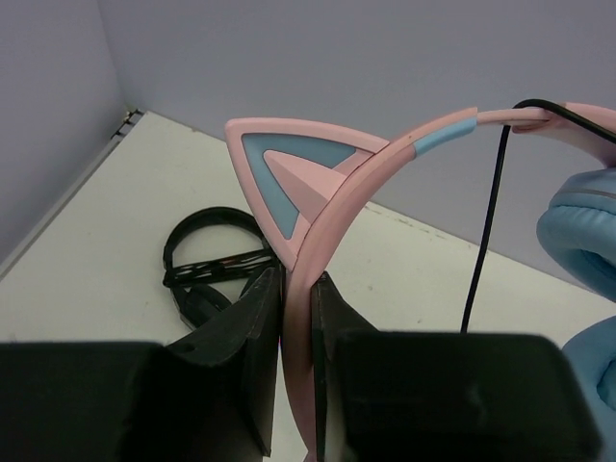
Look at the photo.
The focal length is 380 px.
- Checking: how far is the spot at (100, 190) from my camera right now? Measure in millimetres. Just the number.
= 566
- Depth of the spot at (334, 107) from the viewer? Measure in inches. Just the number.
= 21.1
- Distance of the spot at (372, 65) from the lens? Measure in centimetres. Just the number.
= 46.9
